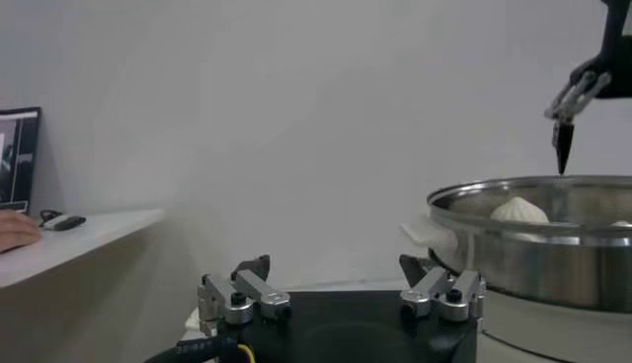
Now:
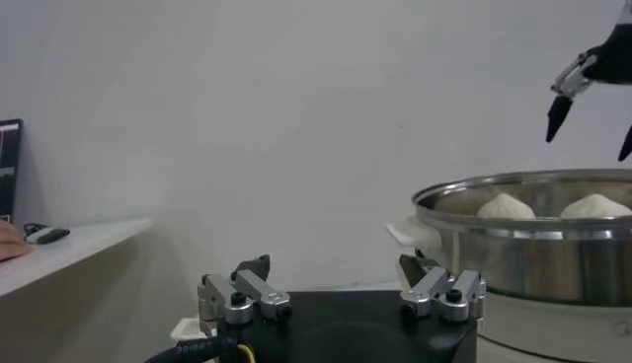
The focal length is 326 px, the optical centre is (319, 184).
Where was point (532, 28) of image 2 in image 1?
[552, 30]
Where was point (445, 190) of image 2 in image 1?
[460, 192]
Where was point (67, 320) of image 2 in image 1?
[79, 305]
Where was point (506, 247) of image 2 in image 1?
[521, 250]
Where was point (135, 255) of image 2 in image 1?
[147, 245]
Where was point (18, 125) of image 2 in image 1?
[37, 113]
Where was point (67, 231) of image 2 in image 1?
[83, 218]
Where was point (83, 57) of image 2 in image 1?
[102, 48]
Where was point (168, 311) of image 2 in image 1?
[177, 300]
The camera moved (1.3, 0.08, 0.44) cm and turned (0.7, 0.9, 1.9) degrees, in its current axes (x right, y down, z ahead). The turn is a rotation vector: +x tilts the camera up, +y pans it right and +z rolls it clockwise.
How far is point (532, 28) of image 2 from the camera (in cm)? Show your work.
Same point in image 1: (552, 30)
Lens distortion: small
Without the rotation = (552, 30) rotated by (-0.7, -0.9, -1.9) degrees = (538, 29)
Disparity in x = 538 - 532 = 6 px, too small to triangulate
Depth by eye ≈ 62.3 cm
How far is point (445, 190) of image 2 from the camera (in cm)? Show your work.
Same point in image 1: (460, 192)
Lens distortion: small
Without the rotation = (460, 192) rotated by (-0.7, -0.9, -1.9) degrees = (454, 191)
Disparity in x = 454 - 445 = 9 px, too small to triangulate
Depth by eye ≈ 48.1 cm
